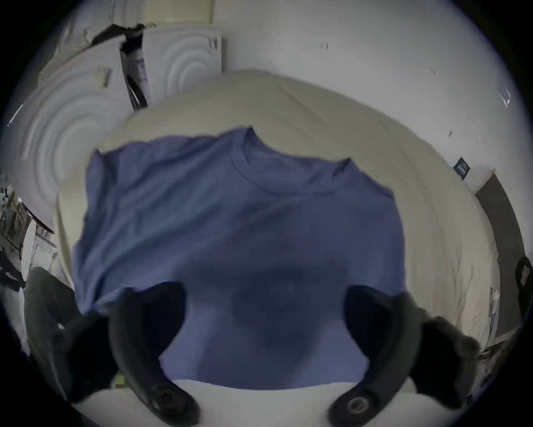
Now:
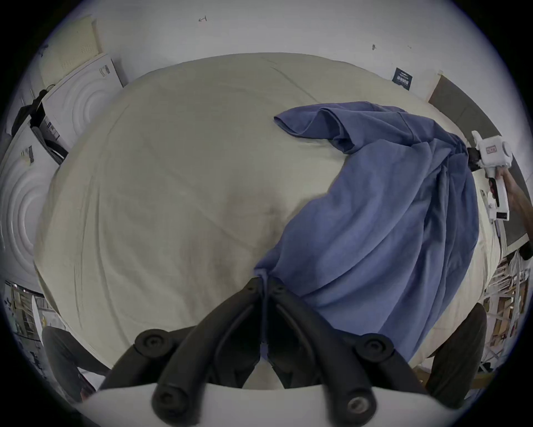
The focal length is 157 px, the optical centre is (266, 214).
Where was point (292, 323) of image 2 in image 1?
on the gripper
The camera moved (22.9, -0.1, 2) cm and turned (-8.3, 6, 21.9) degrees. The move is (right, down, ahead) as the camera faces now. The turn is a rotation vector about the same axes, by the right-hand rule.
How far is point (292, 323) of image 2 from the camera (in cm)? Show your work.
Match in image 1: it moves with the camera, so can't triangulate
Estimated depth ≈ 6.0 cm
